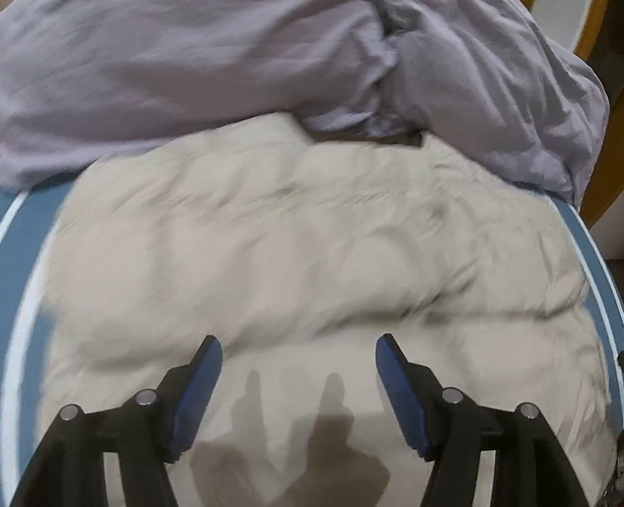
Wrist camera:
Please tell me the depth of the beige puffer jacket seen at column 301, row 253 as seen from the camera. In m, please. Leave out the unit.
0.19
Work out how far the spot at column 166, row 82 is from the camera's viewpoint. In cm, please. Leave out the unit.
24
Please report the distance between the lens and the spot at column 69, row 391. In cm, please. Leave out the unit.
13
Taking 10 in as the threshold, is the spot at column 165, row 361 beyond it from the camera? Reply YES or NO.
NO
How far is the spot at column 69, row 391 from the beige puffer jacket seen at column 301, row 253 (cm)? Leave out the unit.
19
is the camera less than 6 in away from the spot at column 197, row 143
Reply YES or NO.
NO
